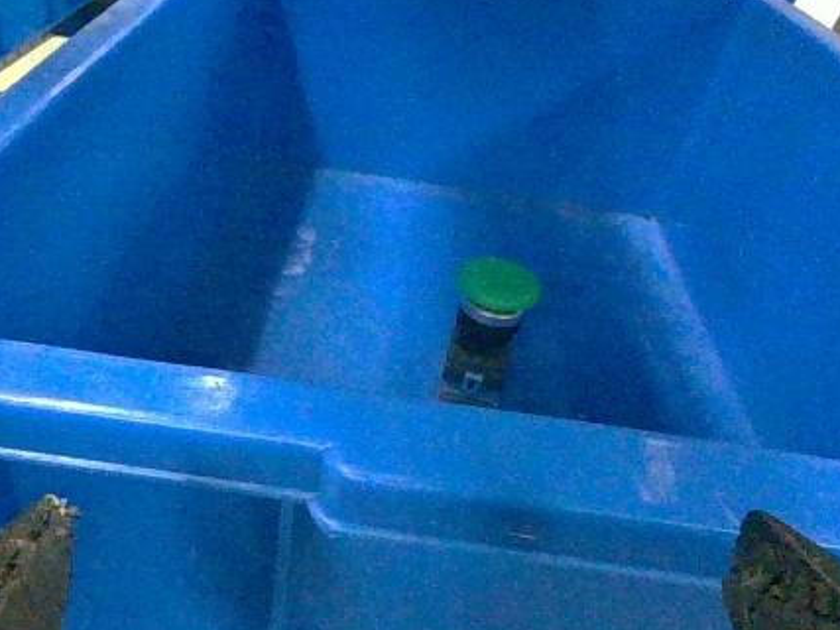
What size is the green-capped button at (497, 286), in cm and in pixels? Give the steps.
True size: about 3.8 cm
Endpoints: (459, 286), (540, 286)
Size in pixels = 540 - 459 = 81 px
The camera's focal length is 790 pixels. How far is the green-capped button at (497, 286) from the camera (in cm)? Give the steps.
Depth = focal length * true size / size in pixels = 790 * 3.8 / 81 = 37.1 cm
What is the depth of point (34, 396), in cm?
13.8
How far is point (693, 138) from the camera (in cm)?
56.2
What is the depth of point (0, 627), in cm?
8.0
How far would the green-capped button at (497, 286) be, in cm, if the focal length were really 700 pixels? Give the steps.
Depth = focal length * true size / size in pixels = 700 * 3.8 / 81 = 32.8 cm
